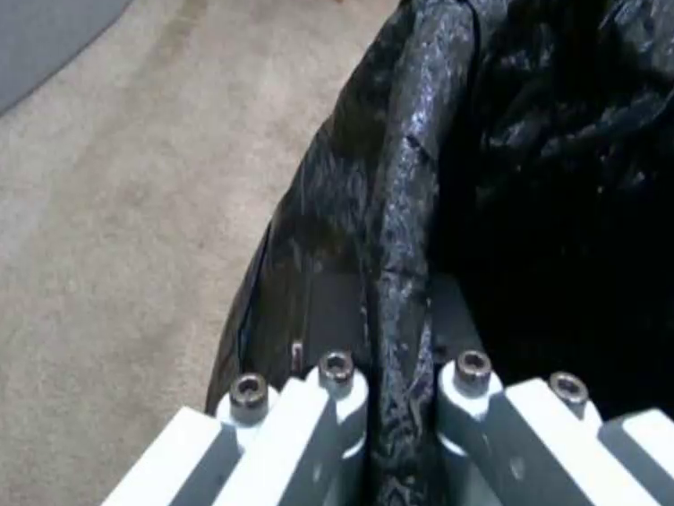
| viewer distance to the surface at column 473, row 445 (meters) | 0.086 |
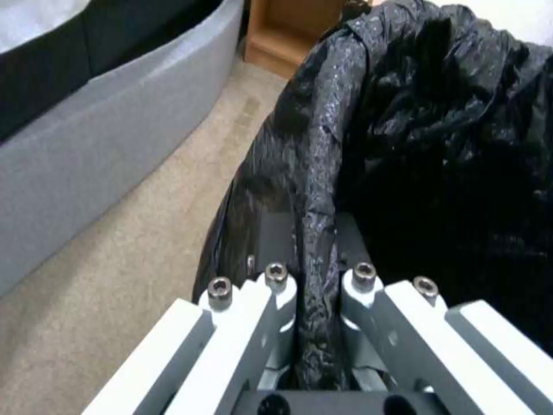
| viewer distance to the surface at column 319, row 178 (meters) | 0.107 |
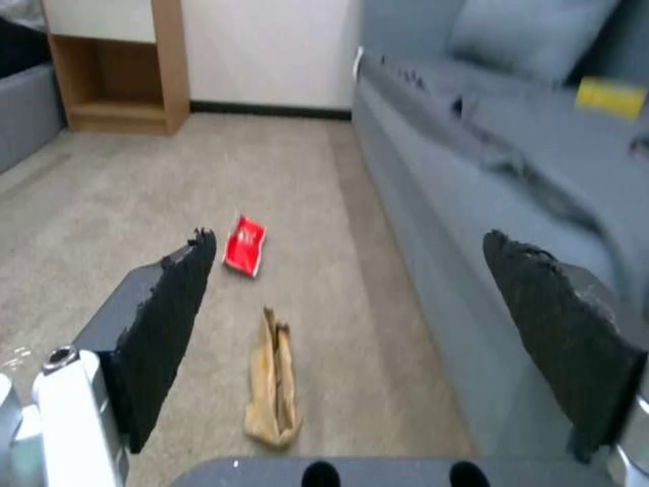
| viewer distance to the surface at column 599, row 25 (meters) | 0.861 |
